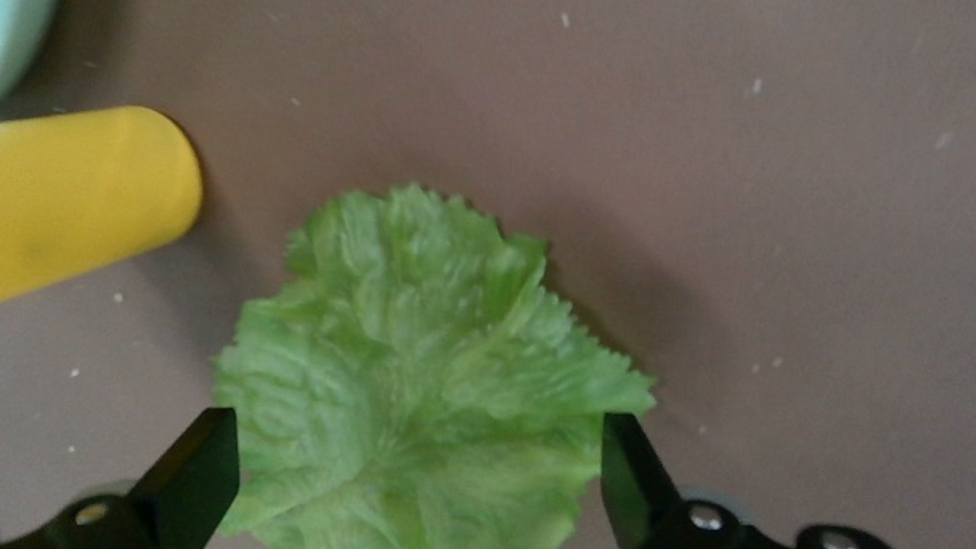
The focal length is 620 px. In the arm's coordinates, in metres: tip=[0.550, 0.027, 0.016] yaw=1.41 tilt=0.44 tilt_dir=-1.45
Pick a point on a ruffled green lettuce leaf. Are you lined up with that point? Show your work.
Ruffled green lettuce leaf: pixel (421, 403)
Where the gripper would land: (435, 412)
Gap right in the image ~ -0.004 m
Gap up in the image ~ 0.001 m
Image right, in the arm's axes = (cos(yaw), sin(yaw)) = (cos(1.41), sin(1.41)) = (0.160, 0.987)
Image up, in the arm's axes = (-sin(yaw), cos(yaw)) = (-0.987, 0.160)
Move = gap right * image right + gap up * image up = -0.004 * (0.160, 0.987) + 0.001 * (-0.987, 0.160) = (-0.002, -0.004) m
New position = tip + move = (0.550, 0.027) + (-0.002, -0.004) = (0.548, 0.023) m
Length of the move = sqrt((-0.002)**2 + (-0.004)**2) = 0.004 m
Lined up (within 0.02 m)? 0.004 < 0.02, so yes
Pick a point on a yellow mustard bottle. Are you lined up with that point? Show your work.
Yellow mustard bottle: pixel (60, 206)
Where the gripper would land: (435, 412)
Gap right in the image ~ -0.087 m
Gap up in the image ~ 0.059 m
Image right, in the arm's axes = (cos(yaw), sin(yaw)) = (cos(1.41), sin(1.41)) = (0.160, 0.987)
Image up, in the arm's axes = (-sin(yaw), cos(yaw)) = (-0.987, 0.160)
Move = gap right * image right + gap up * image up = -0.087 * (0.160, 0.987) + 0.059 * (-0.987, 0.160) = (-0.072, -0.076) m
New position = tip + move = (0.550, 0.027) + (-0.072, -0.076) = (0.478, -0.049) m
Length of the move = sqrt((-0.072)**2 + (-0.076)**2) = 0.105 m
Lined up (within 0.02 m)? 0.105 >= 0.02, so no
